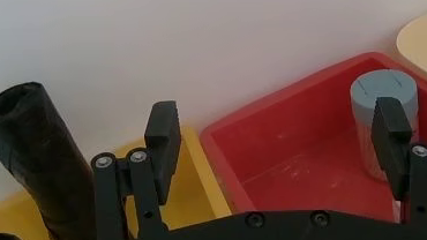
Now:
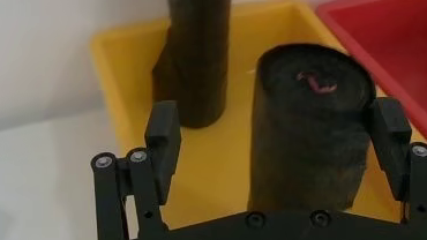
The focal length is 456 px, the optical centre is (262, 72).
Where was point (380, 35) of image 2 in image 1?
[295, 137]
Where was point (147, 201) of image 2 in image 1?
on the gripper
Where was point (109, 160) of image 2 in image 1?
on the gripper
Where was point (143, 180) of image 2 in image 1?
on the gripper
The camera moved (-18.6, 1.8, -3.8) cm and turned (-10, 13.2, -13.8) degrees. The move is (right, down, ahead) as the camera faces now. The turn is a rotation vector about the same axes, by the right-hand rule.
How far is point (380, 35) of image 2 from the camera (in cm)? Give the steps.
Match in image 1: (295, 137)
Lens distortion: small
Without the rotation = (295, 137) rotated by (10, -13.2, 13.8) degrees = (183, 51)
Parallax in x = 183 − 380 = -197 px
Pixels from centre = 183 − 262 = -79 px
Depth = (focal length × move right − pixels from centre × move ahead) / parallax = (456 × (-18.6) − (-79) × (-3.8)) / (-197) = (-8481.6 − 300.2) / (-197) = -8781.8 / (-197) = 44.6 cm
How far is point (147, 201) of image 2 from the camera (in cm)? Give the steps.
Match in image 1: it moves with the camera, so can't triangulate
Depth ≈ 13.8 cm
